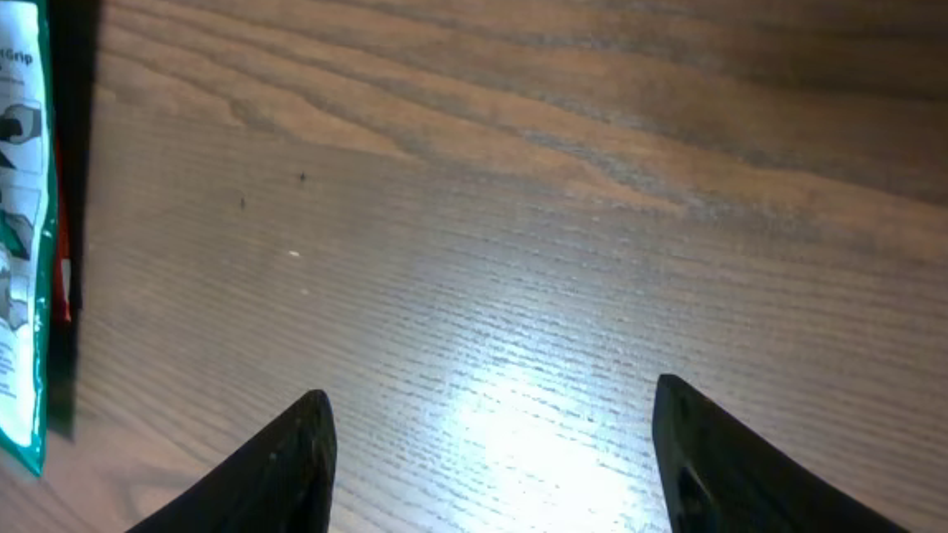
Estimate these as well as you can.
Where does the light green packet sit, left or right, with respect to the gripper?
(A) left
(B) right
A
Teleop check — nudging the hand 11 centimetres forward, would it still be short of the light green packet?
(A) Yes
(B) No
A
